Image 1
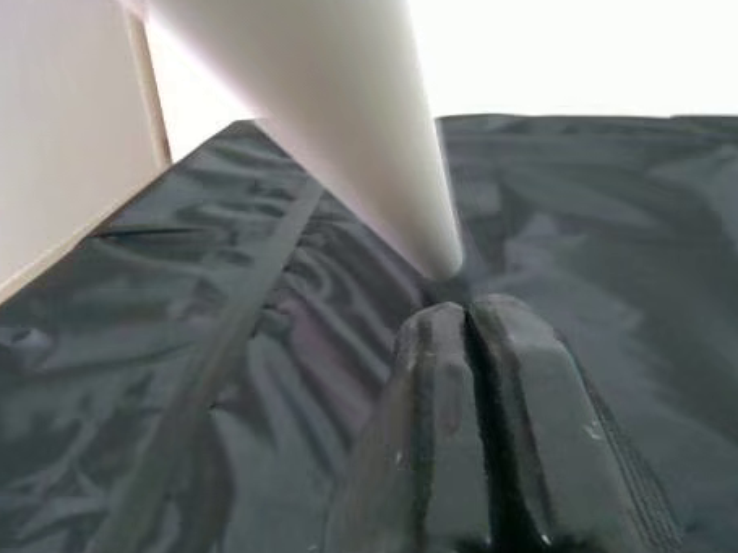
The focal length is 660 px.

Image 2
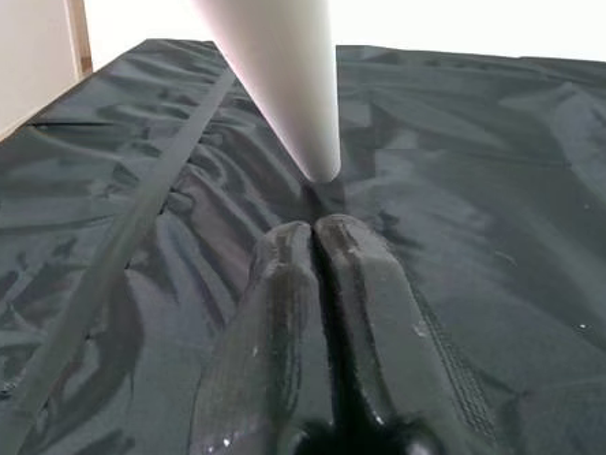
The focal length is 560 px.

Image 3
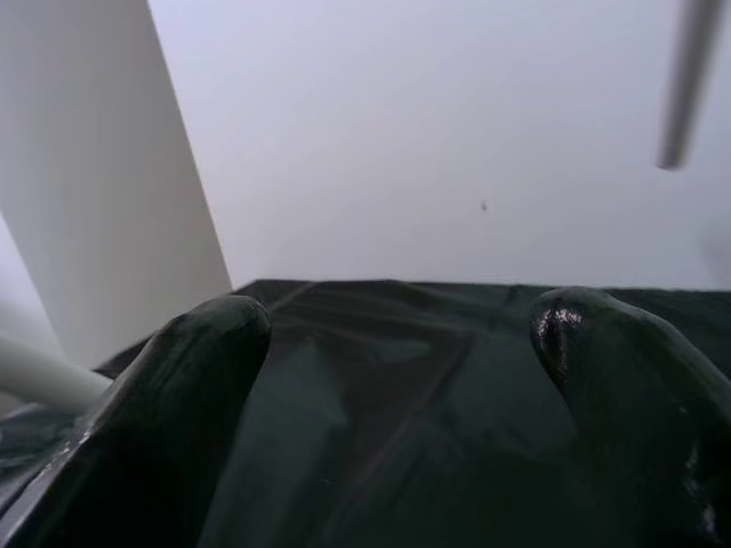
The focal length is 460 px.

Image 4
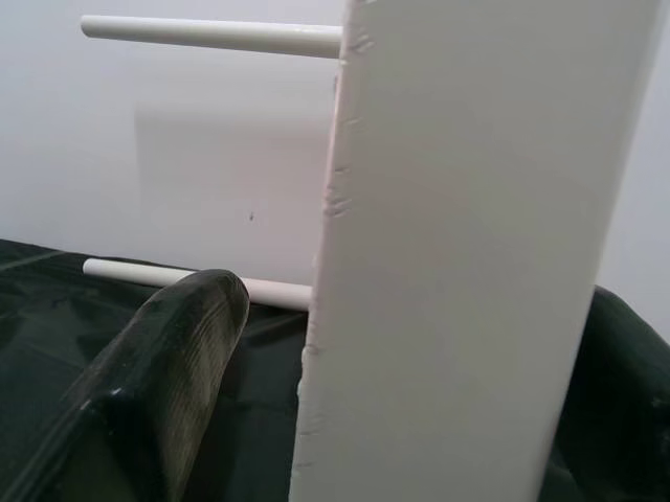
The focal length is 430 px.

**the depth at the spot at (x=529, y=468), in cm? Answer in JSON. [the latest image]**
{"result_cm": 6.5}

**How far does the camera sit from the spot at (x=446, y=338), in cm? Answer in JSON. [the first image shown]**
{"result_cm": 8.0}

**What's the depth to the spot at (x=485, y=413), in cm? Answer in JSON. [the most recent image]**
{"result_cm": 6.5}

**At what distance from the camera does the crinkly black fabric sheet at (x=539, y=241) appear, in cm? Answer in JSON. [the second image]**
{"result_cm": 23.8}

